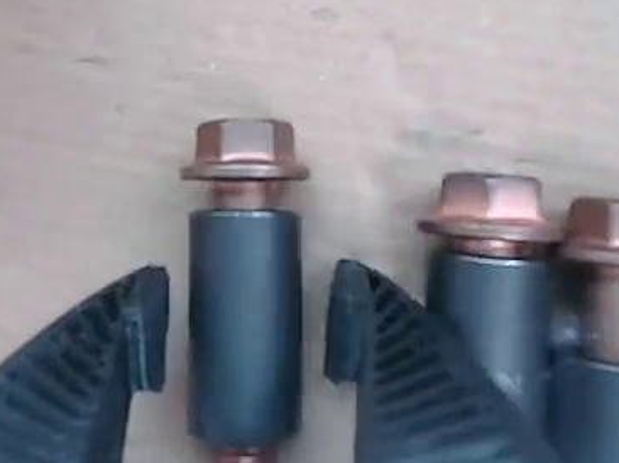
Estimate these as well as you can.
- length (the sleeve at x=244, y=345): 4cm
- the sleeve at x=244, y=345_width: 2cm
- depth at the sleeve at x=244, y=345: 13cm
